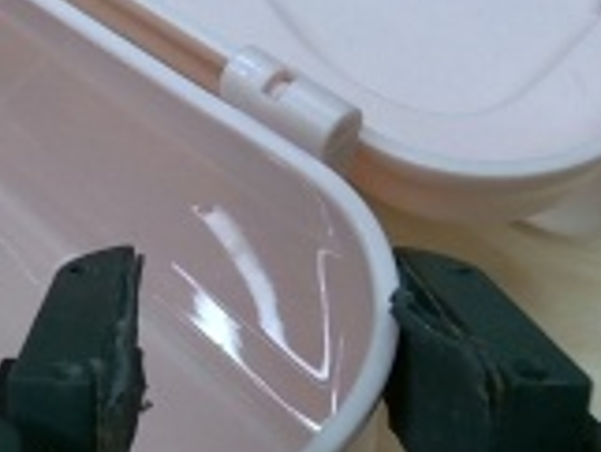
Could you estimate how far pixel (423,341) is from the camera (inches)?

3.5

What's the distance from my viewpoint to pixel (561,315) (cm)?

23.2

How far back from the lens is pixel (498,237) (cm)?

24.8

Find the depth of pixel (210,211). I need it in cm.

17.0

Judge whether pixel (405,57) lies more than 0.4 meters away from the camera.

No

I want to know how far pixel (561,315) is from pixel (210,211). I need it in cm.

11.2

